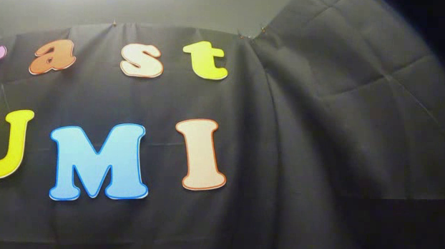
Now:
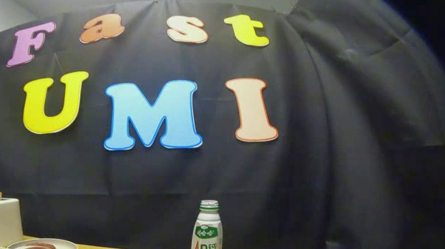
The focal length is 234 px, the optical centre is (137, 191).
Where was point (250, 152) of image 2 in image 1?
[196, 199]
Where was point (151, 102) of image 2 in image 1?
[97, 149]
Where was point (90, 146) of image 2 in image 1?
[36, 193]
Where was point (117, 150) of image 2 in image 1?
[62, 200]
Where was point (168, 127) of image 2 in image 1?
[113, 177]
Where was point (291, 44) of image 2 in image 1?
[251, 75]
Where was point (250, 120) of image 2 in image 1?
[197, 167]
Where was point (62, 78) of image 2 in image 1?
[7, 116]
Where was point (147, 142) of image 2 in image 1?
[92, 192]
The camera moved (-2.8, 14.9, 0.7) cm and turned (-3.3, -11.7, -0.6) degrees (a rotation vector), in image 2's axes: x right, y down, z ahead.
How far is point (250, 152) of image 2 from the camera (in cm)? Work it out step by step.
In image 1: (196, 199)
Lens distortion: too large to triangulate
Depth ≈ 73.6 cm
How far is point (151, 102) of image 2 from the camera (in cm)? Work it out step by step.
In image 1: (97, 149)
Lens distortion: too large to triangulate
Depth ≈ 79.0 cm
